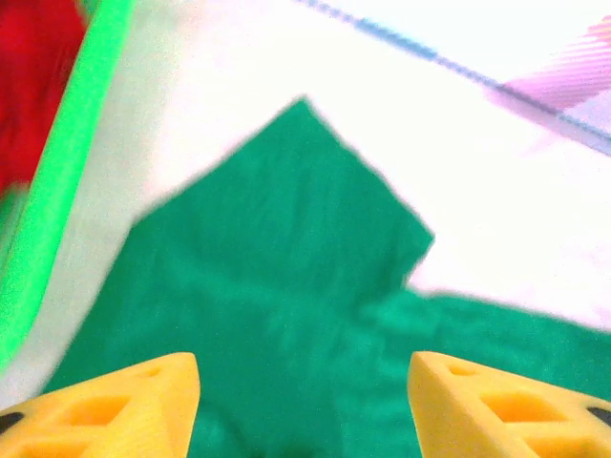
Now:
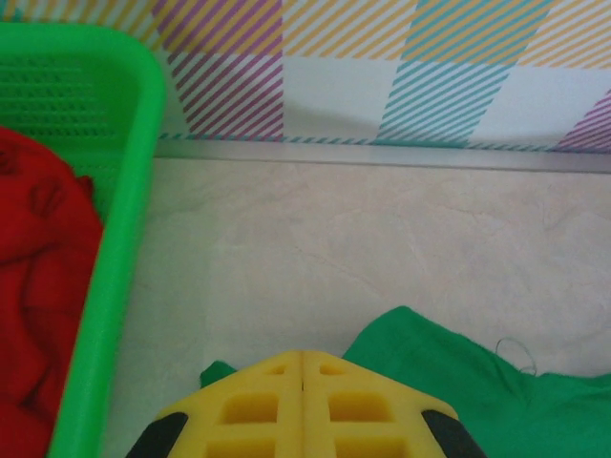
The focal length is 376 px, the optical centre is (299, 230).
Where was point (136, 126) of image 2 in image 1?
out of view
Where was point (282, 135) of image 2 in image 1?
out of view
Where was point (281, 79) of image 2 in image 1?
out of view
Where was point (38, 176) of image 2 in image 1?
out of view
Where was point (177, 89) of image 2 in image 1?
out of view
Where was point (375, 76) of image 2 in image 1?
out of view
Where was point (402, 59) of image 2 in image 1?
out of view
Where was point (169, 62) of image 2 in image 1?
out of view
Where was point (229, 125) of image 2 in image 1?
out of view
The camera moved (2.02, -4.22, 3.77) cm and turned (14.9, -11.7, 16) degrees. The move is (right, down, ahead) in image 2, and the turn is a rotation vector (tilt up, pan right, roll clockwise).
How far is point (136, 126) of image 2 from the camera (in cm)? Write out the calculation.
Match in image 1: out of view, so can't triangulate
Depth ≈ 21.7 cm
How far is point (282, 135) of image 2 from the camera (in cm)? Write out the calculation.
Match in image 1: out of view, so can't triangulate
Depth ≈ 34.9 cm
